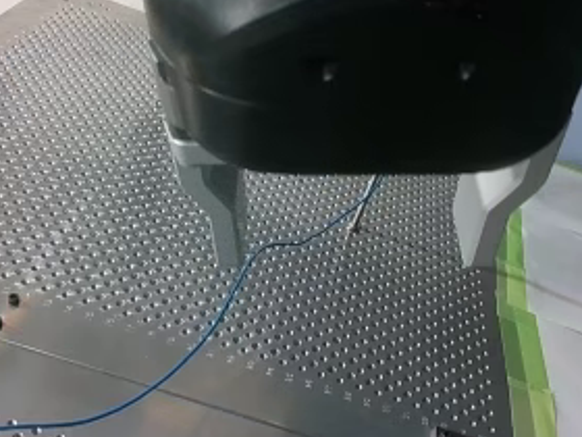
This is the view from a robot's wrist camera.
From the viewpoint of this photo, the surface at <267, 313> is 26.1 inches away.
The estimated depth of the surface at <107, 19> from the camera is 41.8 inches.
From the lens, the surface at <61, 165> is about 29.7 inches away.
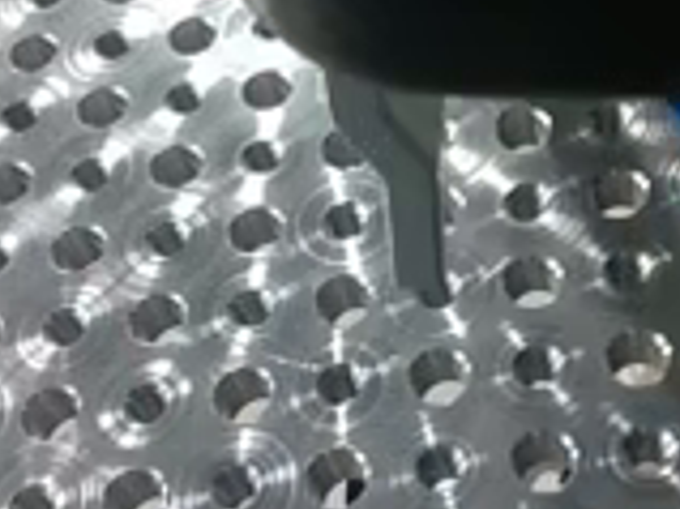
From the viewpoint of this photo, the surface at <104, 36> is 9.3 inches away.
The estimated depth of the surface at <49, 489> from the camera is 7.5 inches.
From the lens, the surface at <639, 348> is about 7.2 inches away.
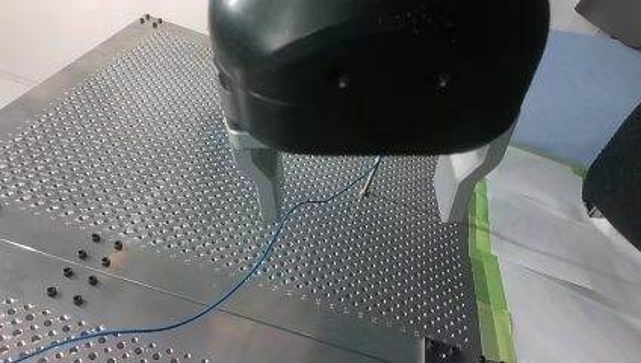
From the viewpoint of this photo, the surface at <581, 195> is 42.6 inches away.
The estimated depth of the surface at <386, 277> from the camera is 26.7 inches.
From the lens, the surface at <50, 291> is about 20.4 inches away.
